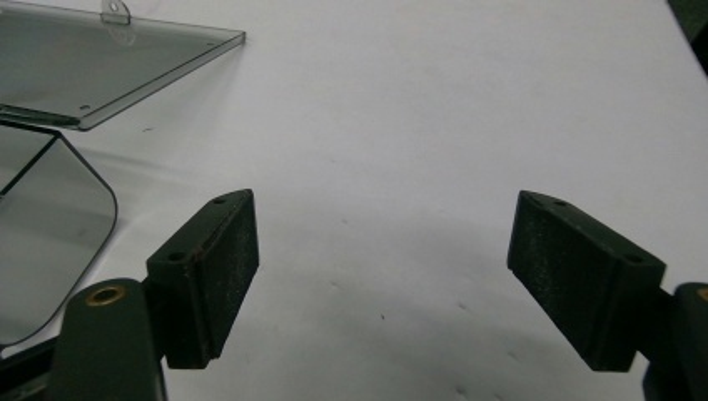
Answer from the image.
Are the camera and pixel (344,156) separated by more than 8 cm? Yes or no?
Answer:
Yes
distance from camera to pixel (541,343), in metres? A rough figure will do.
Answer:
0.12 m
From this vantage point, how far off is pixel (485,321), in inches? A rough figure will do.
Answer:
5 in
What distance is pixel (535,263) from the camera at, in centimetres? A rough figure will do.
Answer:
9 cm
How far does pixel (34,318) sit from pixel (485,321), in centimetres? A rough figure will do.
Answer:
16 cm
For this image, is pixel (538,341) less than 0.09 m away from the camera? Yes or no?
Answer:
No
